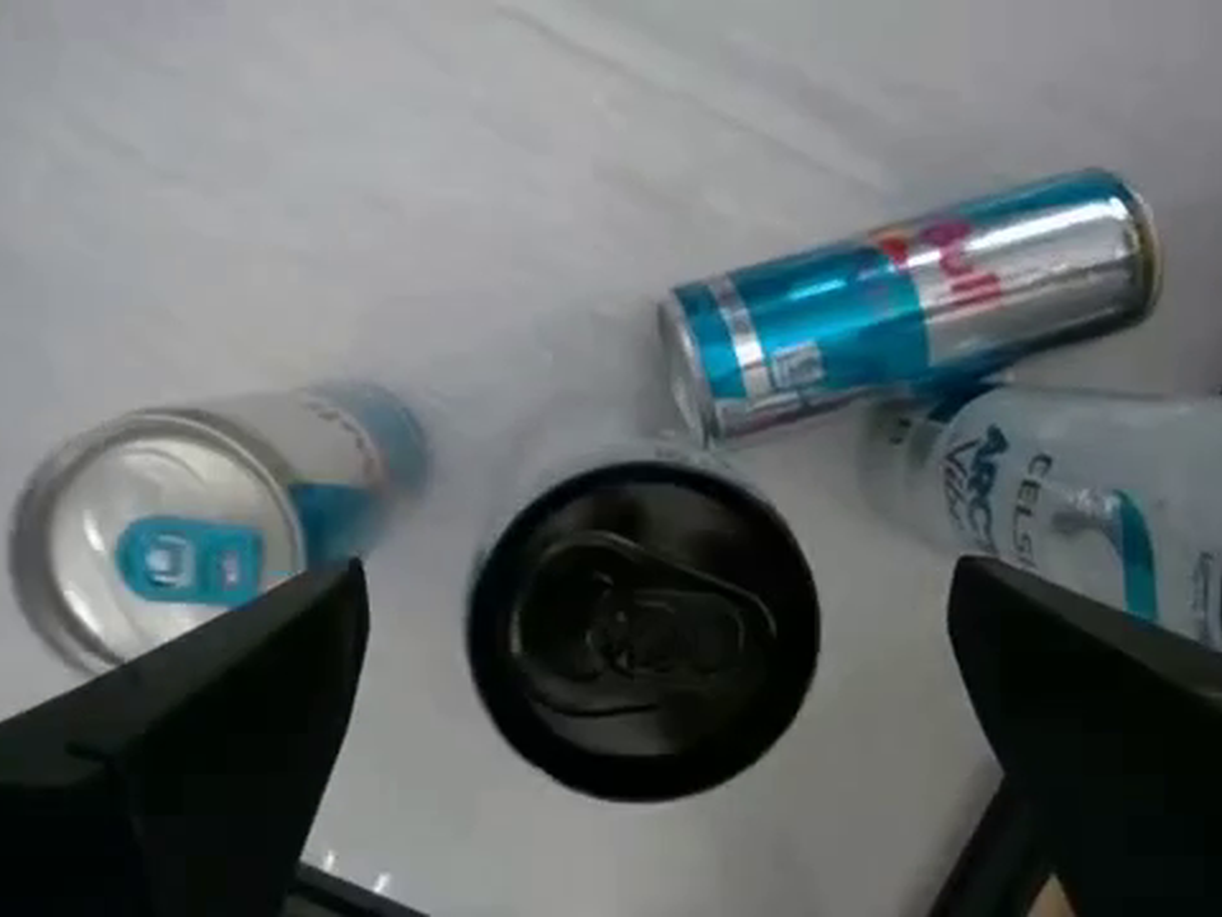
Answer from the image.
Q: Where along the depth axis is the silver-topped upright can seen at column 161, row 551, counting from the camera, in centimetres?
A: Roughly 14.9 centimetres.
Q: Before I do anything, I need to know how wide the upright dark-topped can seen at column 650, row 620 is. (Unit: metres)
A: Roughly 0.054 metres.
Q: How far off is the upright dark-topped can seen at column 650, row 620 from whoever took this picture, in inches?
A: Roughly 5.1 inches.
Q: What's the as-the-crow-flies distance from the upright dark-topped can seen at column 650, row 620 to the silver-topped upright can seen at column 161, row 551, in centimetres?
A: Roughly 9.0 centimetres.
